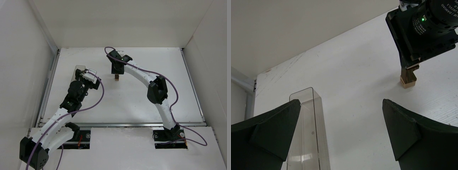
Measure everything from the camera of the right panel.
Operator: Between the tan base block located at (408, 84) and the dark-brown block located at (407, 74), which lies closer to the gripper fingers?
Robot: dark-brown block
